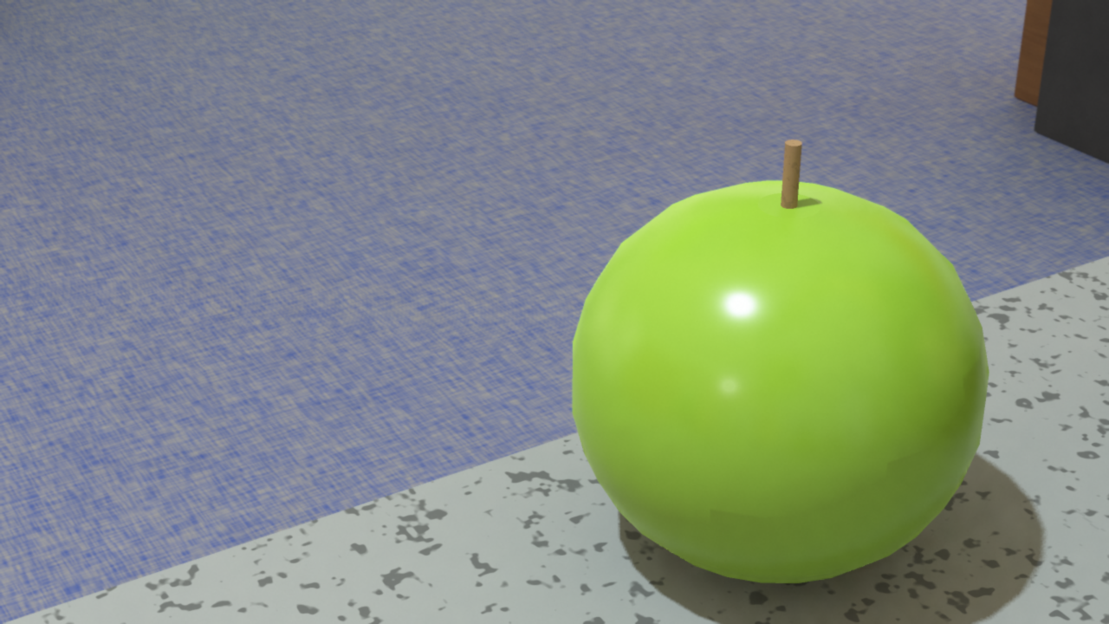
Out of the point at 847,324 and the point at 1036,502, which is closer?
the point at 847,324

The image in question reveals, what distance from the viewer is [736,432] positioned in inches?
9.60

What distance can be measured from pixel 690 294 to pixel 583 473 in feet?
0.213

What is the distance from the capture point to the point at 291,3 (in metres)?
2.901

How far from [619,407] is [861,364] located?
0.036 meters

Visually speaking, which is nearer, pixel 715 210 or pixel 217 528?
pixel 715 210

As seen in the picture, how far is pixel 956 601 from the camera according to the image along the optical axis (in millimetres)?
273

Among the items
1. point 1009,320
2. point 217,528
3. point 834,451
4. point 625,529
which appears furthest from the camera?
point 217,528

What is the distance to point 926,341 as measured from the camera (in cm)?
24.8

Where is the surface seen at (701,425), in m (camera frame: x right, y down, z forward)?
(0.021, 0.016, 0.246)

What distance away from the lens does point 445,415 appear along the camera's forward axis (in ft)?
5.646

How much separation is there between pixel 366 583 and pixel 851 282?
91 millimetres

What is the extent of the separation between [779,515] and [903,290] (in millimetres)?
37

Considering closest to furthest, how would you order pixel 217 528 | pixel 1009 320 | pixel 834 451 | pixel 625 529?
pixel 834 451 → pixel 625 529 → pixel 1009 320 → pixel 217 528

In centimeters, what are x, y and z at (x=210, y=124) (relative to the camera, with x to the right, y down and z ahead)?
(-48.0, -26.2, 241.2)

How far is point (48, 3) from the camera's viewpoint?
289.6 centimetres

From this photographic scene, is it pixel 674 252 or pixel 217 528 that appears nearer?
pixel 674 252

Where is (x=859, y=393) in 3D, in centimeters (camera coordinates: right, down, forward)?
(4.3, 1.2, 24.3)

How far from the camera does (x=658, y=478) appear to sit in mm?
252

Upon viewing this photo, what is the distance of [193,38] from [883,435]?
260.8 cm

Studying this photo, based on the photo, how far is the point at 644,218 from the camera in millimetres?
2138

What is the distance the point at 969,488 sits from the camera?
301mm

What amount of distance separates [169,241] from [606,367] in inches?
74.04
